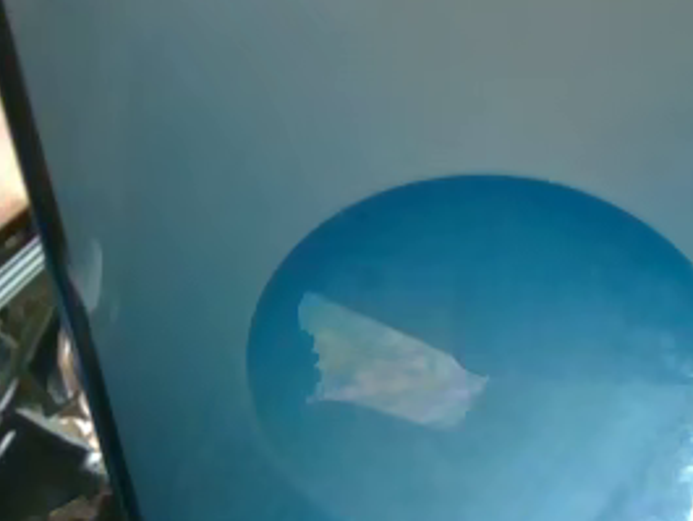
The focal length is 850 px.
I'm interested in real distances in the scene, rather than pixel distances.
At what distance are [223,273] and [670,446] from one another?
45mm

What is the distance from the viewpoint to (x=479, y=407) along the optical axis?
0.267ft

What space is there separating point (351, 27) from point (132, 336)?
0.04 m

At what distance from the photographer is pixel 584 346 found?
0.250 ft

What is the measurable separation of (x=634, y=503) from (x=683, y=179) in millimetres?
36

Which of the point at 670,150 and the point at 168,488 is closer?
the point at 670,150

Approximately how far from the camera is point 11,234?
0.69 m

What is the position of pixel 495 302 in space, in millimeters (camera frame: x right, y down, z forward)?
(14, 4, 76)

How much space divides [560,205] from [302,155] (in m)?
0.02

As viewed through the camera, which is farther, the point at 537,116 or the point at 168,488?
the point at 168,488

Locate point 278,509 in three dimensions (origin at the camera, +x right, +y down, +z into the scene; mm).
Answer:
(-6, 25, 90)

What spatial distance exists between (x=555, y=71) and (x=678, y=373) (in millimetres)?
31

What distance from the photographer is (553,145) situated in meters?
0.07

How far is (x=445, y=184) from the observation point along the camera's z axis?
71 millimetres

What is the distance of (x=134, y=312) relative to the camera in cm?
8.3

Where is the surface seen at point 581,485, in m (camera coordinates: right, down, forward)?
(0.024, 0.023, 0.084)

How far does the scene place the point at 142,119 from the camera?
0.239 ft

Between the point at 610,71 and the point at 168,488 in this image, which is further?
the point at 168,488

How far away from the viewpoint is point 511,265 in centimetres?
7.4

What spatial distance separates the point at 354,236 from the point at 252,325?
1.4cm

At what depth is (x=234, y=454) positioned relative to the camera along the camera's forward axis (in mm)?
88
